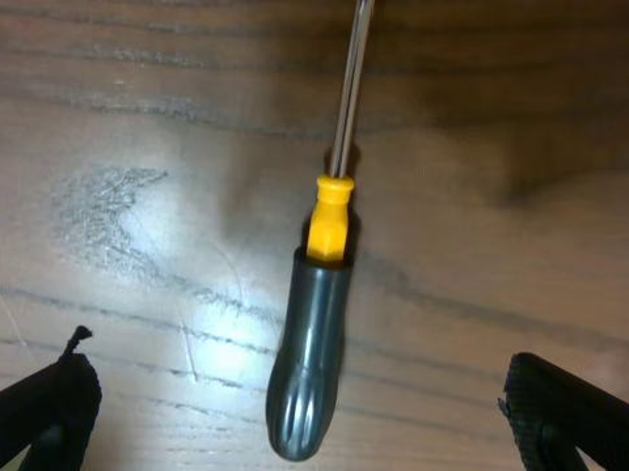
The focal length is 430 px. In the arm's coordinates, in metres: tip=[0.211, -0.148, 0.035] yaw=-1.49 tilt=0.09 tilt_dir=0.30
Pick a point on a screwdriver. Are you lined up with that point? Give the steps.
Screwdriver: pixel (305, 370)
Going straight down, the gripper lands at: (299, 311)
Offset right in the image ≈ 0.002 m
Offset up in the image ≈ -0.021 m
Image right, in the arm's axes = (cos(yaw), sin(yaw)) = (cos(-1.49), sin(-1.49)) = (0.081, -0.997)
Image up, in the arm's axes = (-sin(yaw), cos(yaw)) = (0.997, 0.081)
Move = offset right · image right + offset up · image up = 0.002 · (0.081, -0.997) + (-0.021) · (0.997, 0.081) = (-0.021, -0.004) m
New position = tip + move = (0.211, -0.148) + (-0.021, -0.004) = (0.190, -0.152) m
Length of the move = √((-0.021)² + (-0.004)²) = 0.021 m
Lined up (within 0.02 m)? 0.021 ≥ 0.02, so no
